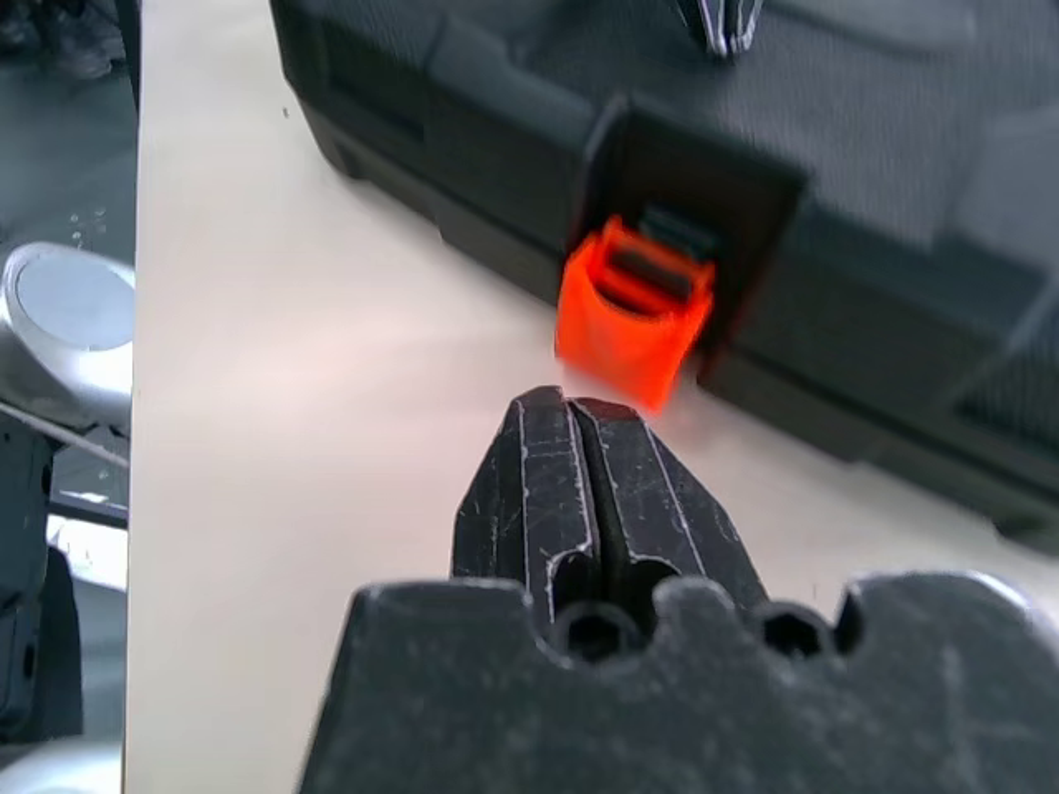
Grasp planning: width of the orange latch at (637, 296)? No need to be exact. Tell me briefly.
Measured across, the orange latch at (637, 296) comes to 3 centimeters.
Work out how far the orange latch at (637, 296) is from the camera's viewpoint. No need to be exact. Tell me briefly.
In camera coordinates, the orange latch at (637, 296) has a depth of 14 centimeters.
